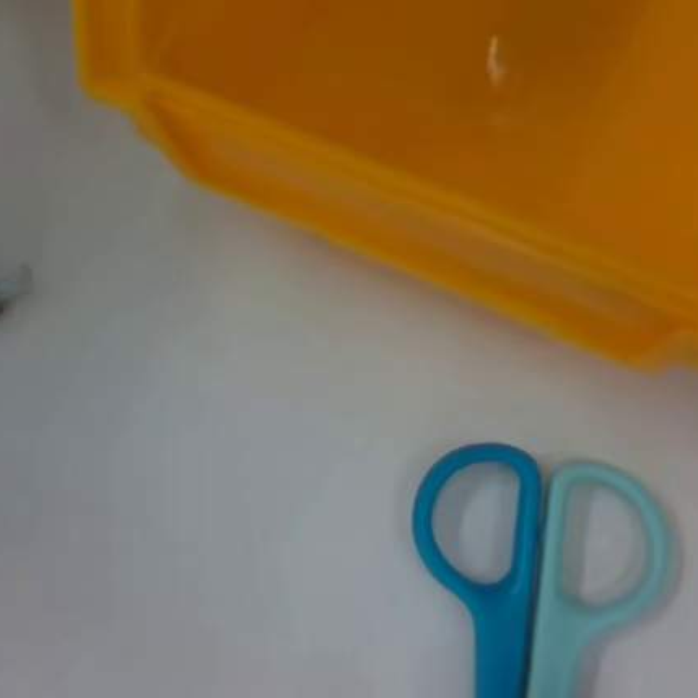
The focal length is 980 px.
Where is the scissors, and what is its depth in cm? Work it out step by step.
Pixel: (514, 609)
Edge pixels: (430, 571), (671, 571)
Span in pixels = 671 - 430 = 241 px
Real span ~ 5.0 cm
Depth = focal length * real span / span in pixels = 980 * 5.0 / 241 = 20.3 cm
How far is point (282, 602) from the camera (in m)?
0.226
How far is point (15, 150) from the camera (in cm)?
27.3
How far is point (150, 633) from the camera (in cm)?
23.0
